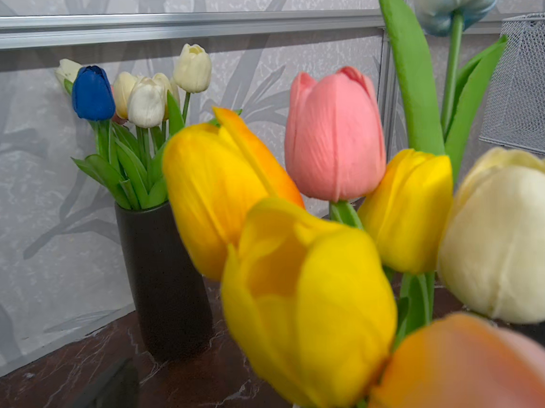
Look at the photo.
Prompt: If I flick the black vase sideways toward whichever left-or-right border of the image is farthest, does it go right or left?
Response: Right

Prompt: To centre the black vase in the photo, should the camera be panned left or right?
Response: Left

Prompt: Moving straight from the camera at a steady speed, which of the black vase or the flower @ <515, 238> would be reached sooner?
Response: The flower

